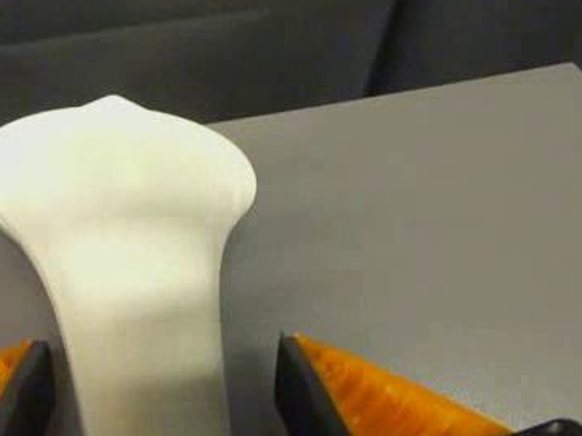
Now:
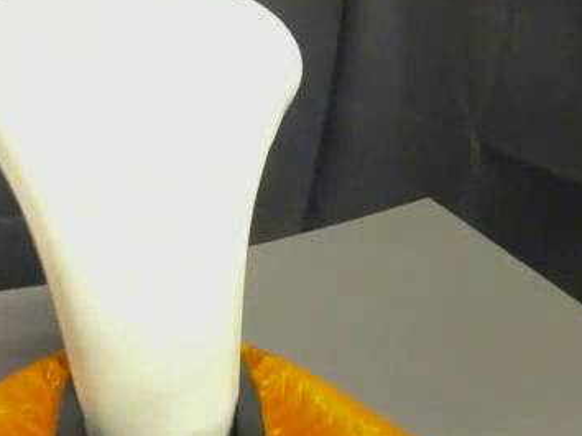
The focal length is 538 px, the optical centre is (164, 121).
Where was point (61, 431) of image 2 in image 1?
on the gripper
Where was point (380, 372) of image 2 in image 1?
[514, 369]
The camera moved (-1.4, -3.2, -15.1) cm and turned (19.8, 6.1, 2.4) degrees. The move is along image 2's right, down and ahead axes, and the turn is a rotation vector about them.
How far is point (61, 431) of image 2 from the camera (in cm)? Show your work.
Same point in image 1: it moves with the camera, so can't triangulate
Depth ≈ 9.2 cm
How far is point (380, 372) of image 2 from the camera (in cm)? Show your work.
Same point in image 1: (514, 369)
Lens distortion: too large to triangulate
Depth ≈ 25.7 cm
